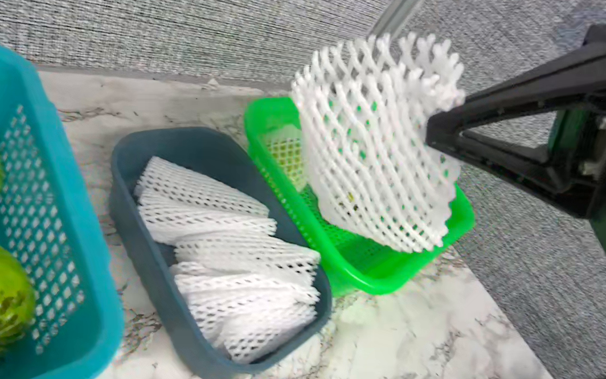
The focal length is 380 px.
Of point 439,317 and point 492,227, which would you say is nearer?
point 439,317

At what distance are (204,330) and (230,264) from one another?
0.057 meters

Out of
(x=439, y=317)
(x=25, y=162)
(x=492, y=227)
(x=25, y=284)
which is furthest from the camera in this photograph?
(x=492, y=227)

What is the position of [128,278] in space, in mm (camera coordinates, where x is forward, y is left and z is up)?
(335, 161, -77)

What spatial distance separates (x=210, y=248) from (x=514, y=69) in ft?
2.072

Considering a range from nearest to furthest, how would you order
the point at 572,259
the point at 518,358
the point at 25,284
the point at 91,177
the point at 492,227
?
the point at 25,284 → the point at 91,177 → the point at 518,358 → the point at 572,259 → the point at 492,227

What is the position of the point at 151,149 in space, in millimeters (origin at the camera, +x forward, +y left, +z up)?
(384, 159, 39)

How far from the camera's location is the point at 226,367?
0.280 m

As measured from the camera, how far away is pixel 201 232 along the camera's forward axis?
356 mm

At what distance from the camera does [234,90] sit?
64.1 centimetres

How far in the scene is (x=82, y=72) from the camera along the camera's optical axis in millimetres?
459

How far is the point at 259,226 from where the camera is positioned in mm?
375

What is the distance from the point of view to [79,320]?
223 mm

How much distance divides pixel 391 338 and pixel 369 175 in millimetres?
356

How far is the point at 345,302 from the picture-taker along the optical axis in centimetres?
49.0

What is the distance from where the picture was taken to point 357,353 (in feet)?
1.487

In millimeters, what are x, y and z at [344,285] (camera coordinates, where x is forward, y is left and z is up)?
(402, -40, -92)

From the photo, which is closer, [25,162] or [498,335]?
[25,162]

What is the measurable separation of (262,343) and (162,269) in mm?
105

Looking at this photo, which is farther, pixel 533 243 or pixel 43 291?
pixel 533 243

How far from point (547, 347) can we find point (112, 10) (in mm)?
875

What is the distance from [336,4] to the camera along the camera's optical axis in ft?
2.363

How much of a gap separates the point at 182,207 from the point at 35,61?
297 mm
